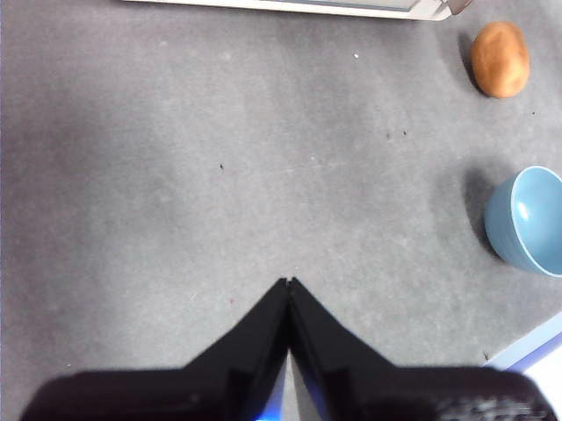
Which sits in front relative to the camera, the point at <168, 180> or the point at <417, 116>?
The point at <168, 180>
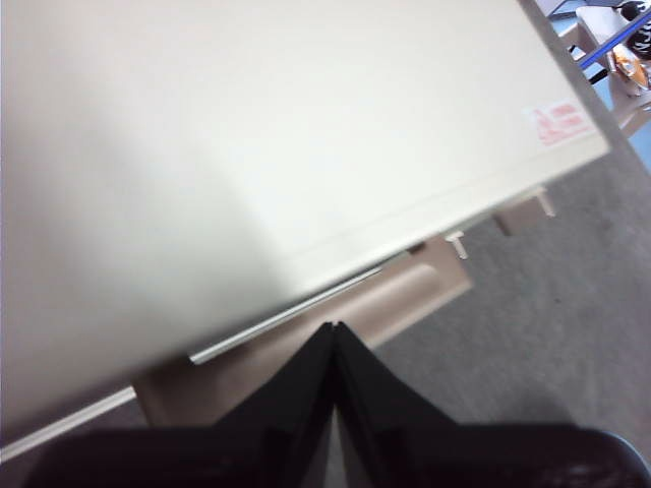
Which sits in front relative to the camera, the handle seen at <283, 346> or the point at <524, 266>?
The handle seen at <283, 346>
